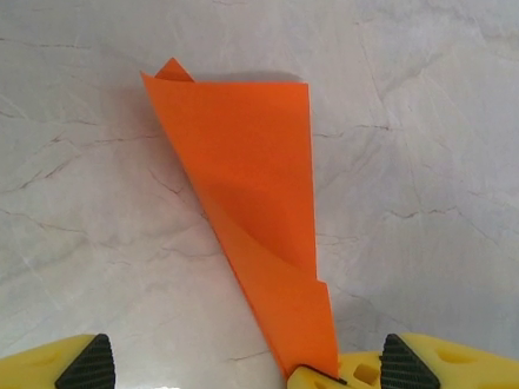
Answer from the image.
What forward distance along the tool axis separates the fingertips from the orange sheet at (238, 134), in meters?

0.116 m

